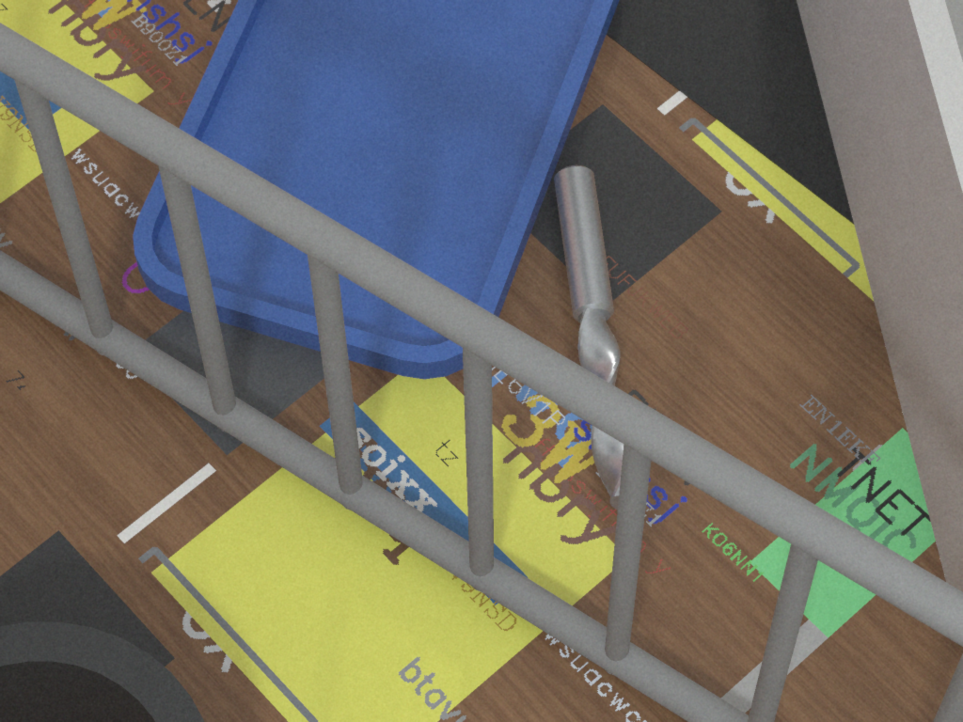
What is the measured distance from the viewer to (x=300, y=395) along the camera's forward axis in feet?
2.536

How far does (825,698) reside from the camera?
2.385 ft

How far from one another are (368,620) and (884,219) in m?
0.191

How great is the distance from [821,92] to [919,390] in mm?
122

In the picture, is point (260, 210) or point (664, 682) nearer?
point (260, 210)

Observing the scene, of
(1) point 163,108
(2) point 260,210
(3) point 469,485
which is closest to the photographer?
(2) point 260,210

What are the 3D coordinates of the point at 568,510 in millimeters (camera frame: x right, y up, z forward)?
(26, -44, 755)

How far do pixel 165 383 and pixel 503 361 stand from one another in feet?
0.622

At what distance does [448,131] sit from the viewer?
0.812 m

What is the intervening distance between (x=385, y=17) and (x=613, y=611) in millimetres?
237

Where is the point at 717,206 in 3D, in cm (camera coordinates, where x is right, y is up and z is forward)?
(7.3, 4.8, 80.2)

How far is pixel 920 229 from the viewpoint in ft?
2.344

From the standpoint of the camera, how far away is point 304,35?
82.9cm

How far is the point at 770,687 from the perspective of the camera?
66.6cm

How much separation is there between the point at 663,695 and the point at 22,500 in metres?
0.197

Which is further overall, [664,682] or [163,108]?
[163,108]

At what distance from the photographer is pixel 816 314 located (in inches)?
30.87

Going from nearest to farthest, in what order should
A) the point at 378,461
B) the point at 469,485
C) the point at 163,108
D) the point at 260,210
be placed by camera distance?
the point at 260,210 < the point at 469,485 < the point at 378,461 < the point at 163,108

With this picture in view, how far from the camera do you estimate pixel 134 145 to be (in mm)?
632

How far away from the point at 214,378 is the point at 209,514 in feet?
0.146

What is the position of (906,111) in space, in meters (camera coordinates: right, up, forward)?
(0.117, 0.069, 0.711)

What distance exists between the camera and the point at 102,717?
2.354 ft
